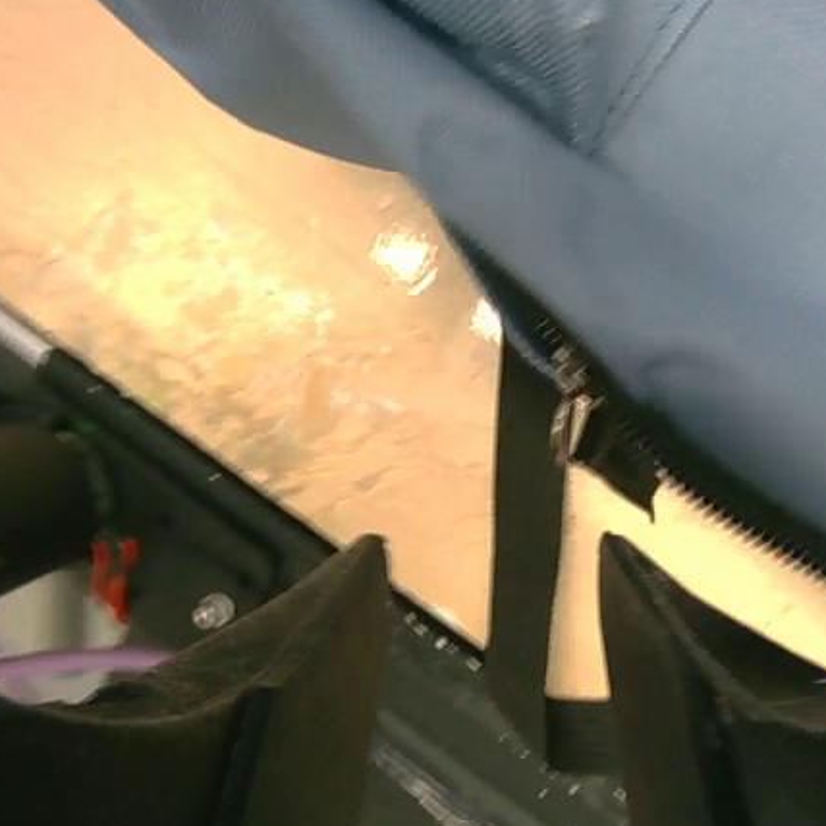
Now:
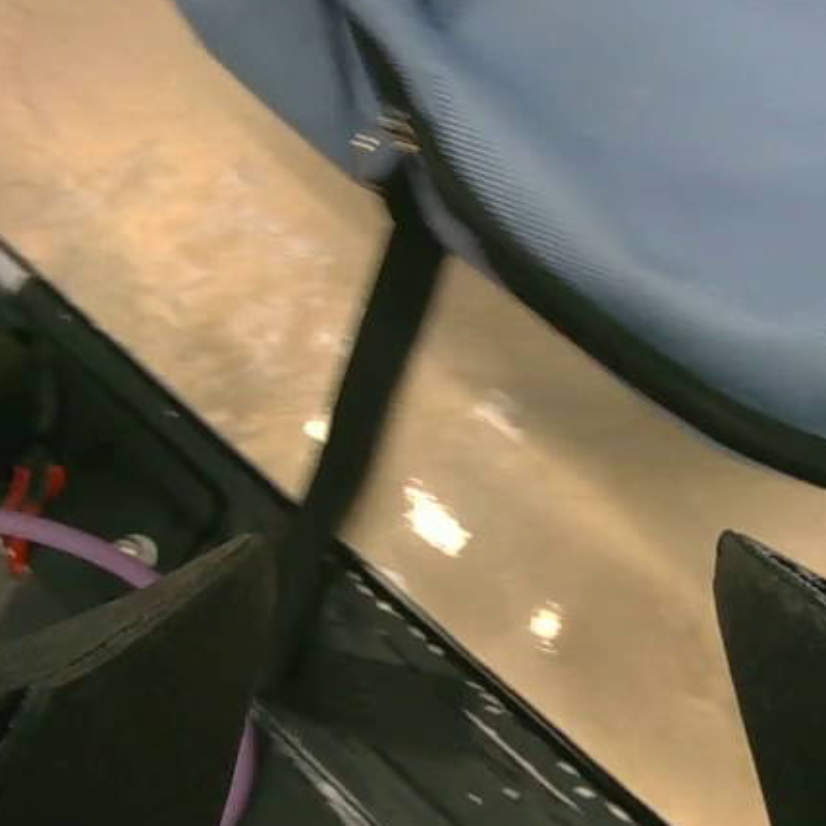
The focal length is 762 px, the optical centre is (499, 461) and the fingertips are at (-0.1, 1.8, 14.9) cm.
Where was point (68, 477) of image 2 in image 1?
[140, 549]
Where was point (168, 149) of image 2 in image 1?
[143, 203]
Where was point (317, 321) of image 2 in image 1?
[330, 380]
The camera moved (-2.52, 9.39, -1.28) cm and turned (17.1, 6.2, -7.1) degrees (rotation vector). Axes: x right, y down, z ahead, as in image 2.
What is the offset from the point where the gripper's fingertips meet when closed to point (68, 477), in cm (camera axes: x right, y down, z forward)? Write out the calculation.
Match in image 1: (140, 549)
Lens distortion: small
Without the rotation = (140, 549) rotated by (-17.1, -6.2, 7.1) degrees = (-25, 749)
Shift in y = 749 − 477 = 272 px
Pixels from centre = 749 − 461 = 288 px
Depth = (focal length × move down − pixels from centre × move ahead) ÷ shift = (762 × 9.39 − 288 × (-1.28)) ÷ 272 = (7155.18 − (-368.64)) ÷ 272 = 7523.82 ÷ 272 = 27.7 cm
Right of the camera ≈ -15.9 cm
Down from the camera ≈ 0.6 cm
Offset = (right, down, depth) − fingertips = (-15.9, 0.6, 27.7) − (-0.1, 1.8, 14.9) = (-15.8, -1.2, 12.8) cm
Between the fingers? no
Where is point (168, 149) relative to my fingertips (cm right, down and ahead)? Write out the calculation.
Match in image 1: (143, 203)
Lens distortion: small
Without the rotation = (143, 203) rotated by (-17.1, -6.2, 7.1) degrees = (84, 386)
Shift in y = 386 − 149 = 237 px
Pixels from centre = 386 − 461 = -75 px
Depth = (focal length × move down − pixels from centre × move ahead) ÷ shift = (762 × 9.39 − (-75) × (-1.28)) ÷ 237 = (7155.18 − 96) ÷ 237 = 7059.18 ÷ 237 = 29.8 cm
Right of the camera ≈ -13.1 cm
Down from the camera ≈ -12.4 cm
Offset = (right, down, depth) − fingertips = (-13.1, -12.4, 29.8) − (-0.1, 1.8, 14.9) = (-13.0, -14.2, 14.9) cm
Between the fingers? no
